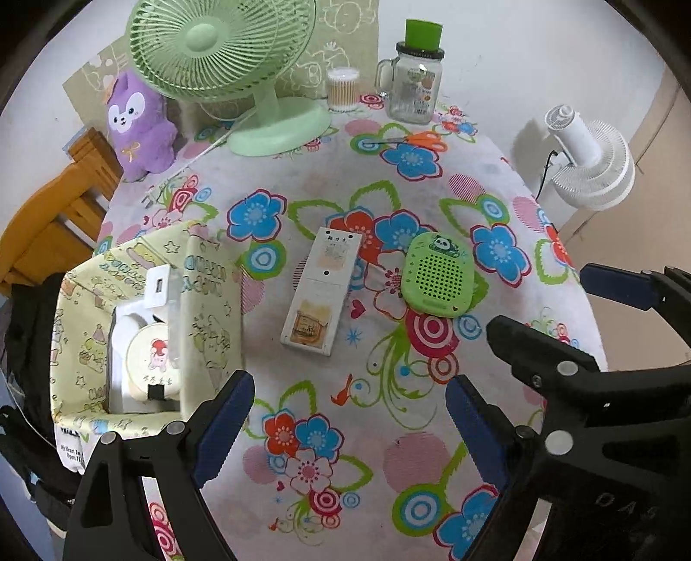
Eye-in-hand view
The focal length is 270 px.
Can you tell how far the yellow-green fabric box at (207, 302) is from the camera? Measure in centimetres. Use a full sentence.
Measured from the camera, the yellow-green fabric box at (207, 302) is 17.1 centimetres away.
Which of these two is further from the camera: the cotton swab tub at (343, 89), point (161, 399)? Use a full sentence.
In this photo, of the cotton swab tub at (343, 89) and point (161, 399), the more distant one is the cotton swab tub at (343, 89).
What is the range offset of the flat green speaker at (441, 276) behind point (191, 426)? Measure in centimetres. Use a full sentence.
The flat green speaker at (441, 276) sits deeper in the scene than point (191, 426), by 17.5 centimetres.
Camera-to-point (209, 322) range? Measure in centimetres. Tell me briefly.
From the lens, point (209, 322) is about 16.9 centimetres away.
